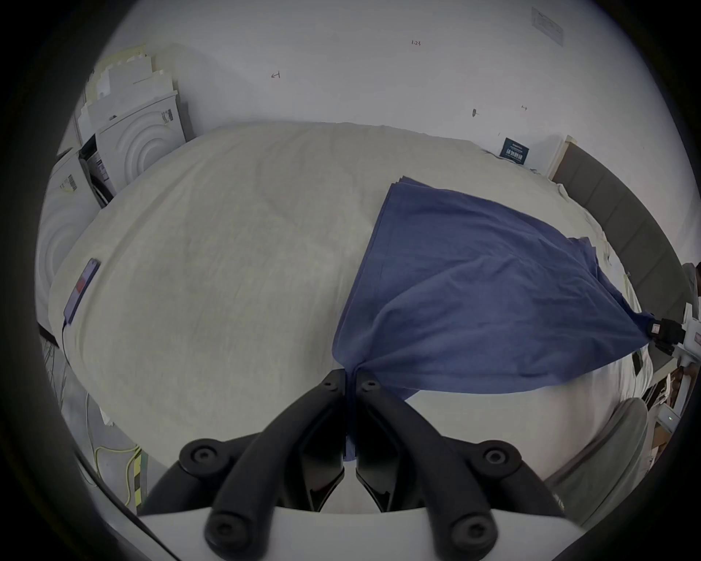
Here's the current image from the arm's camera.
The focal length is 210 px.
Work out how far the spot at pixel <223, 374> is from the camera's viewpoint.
16.7 cm
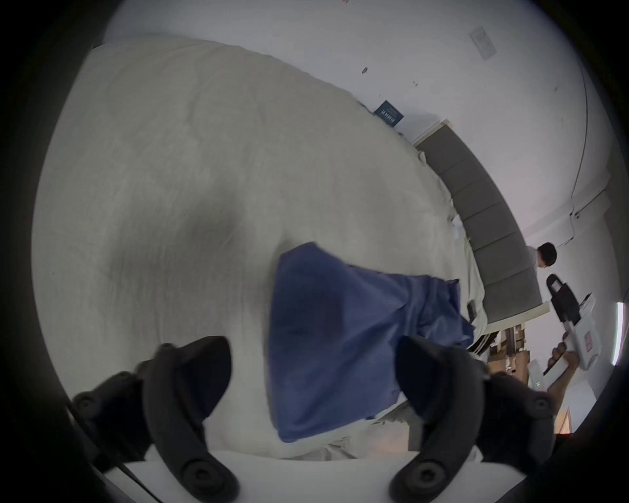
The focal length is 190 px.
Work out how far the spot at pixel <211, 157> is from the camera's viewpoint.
16.7 cm
